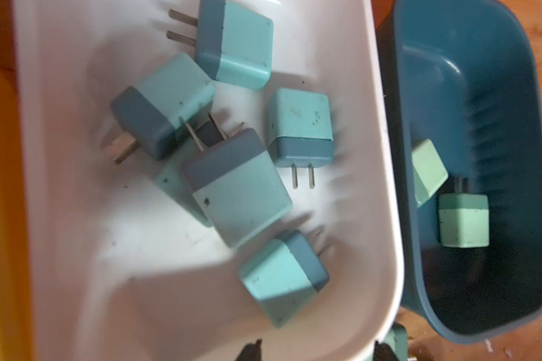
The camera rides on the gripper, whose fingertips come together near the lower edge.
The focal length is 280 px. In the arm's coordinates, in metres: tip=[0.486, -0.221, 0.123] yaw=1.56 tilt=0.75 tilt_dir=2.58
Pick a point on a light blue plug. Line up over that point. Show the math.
Light blue plug: pixel (285, 275)
Going straight down, the gripper lands at: (248, 303)
Gap right in the picture ≈ 0.016 m
Gap up in the picture ≈ 0.018 m
Picture right, in the arm's axes = (cos(yaw), sin(yaw)) = (cos(1.56), sin(1.56)) = (0.011, 1.000)
Picture up, in the arm's axes = (-sin(yaw), cos(yaw)) = (-1.000, 0.011)
Move = gap right × picture right + gap up × picture up = 0.016 × (0.011, 1.000) + 0.018 × (-1.000, 0.011) = (-0.018, 0.016) m
Target = tip + move = (0.486, -0.221) + (-0.018, 0.016) = (0.468, -0.205) m
Length of the move = √((-0.018)² + 0.016²) = 0.024 m
Lined up before the move (within 0.02 m)? 0.024 ≥ 0.02, so no
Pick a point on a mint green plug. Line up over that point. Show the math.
Mint green plug: pixel (430, 173)
Going straight down, the gripper lands at: (248, 303)
Gap right in the picture ≈ 0.142 m
Gap up in the picture ≈ 0.091 m
Picture right, in the arm's axes = (cos(yaw), sin(yaw)) = (cos(1.56), sin(1.56)) = (0.011, 1.000)
Picture up, in the arm's axes = (-sin(yaw), cos(yaw)) = (-1.000, 0.011)
Move = gap right × picture right + gap up × picture up = 0.142 × (0.011, 1.000) + 0.091 × (-1.000, 0.011) = (-0.089, 0.143) m
Target = tip + move = (0.486, -0.221) + (-0.089, 0.143) = (0.397, -0.078) m
Length of the move = √((-0.089)² + 0.143²) = 0.168 m
Lined up before the move (within 0.02 m)? 0.168 ≥ 0.02, so no
